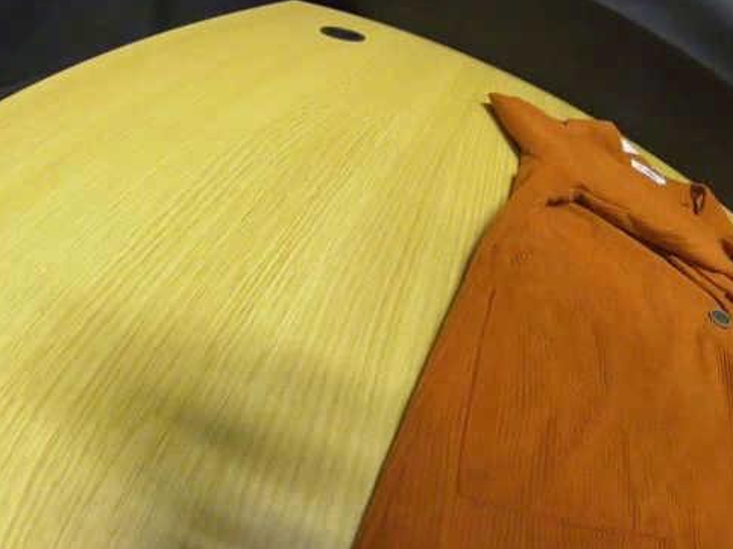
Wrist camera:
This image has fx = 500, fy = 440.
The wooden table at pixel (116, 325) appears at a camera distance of 161 mm.
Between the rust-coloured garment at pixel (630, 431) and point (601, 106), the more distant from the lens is point (601, 106).
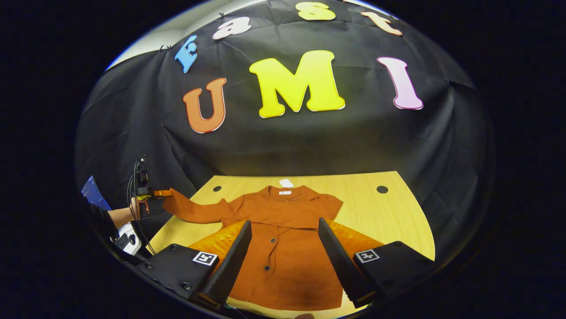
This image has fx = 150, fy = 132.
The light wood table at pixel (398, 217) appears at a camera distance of 354 mm.
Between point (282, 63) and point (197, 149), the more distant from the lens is point (197, 149).
